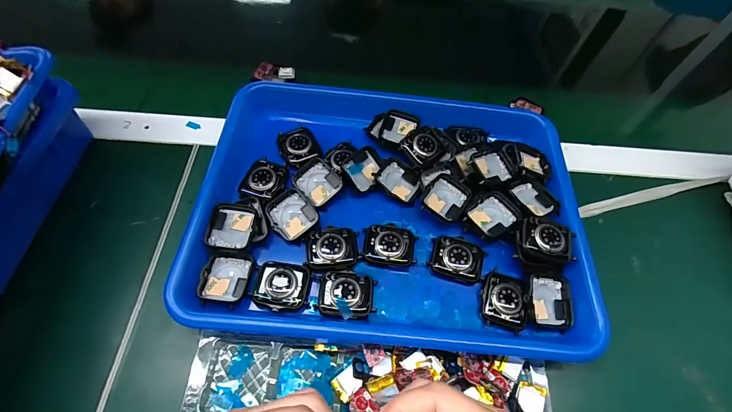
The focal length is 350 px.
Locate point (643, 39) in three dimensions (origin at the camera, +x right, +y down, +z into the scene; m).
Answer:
(1.189, -0.714, 1.492)

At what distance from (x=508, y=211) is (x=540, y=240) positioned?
0.130 feet

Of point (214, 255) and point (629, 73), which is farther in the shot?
point (629, 73)

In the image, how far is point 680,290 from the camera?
1.222 feet

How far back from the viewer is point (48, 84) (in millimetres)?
304

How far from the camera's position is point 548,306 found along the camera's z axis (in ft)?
0.935

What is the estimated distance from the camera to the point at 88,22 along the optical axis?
1346 mm

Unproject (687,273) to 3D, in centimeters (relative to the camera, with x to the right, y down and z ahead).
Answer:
(34.3, 7.2, 37.1)

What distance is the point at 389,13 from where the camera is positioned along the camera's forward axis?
3.720ft

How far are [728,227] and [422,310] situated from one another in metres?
0.333

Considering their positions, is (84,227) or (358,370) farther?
(84,227)

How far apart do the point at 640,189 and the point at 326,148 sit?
332 millimetres

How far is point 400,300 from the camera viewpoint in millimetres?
283

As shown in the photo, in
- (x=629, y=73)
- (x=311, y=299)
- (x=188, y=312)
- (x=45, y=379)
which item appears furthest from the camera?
(x=629, y=73)

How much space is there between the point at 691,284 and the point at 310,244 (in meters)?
0.398

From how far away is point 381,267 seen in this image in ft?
0.958

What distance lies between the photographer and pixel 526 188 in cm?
33.3

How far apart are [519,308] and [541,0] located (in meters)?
0.725

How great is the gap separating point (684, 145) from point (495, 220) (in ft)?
2.710

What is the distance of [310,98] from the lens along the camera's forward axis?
0.408m

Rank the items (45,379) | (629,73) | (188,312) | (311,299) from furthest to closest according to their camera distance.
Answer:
(629,73) → (45,379) → (311,299) → (188,312)

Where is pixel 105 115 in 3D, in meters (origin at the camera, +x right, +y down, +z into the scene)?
(-0.276, -0.096, 0.369)
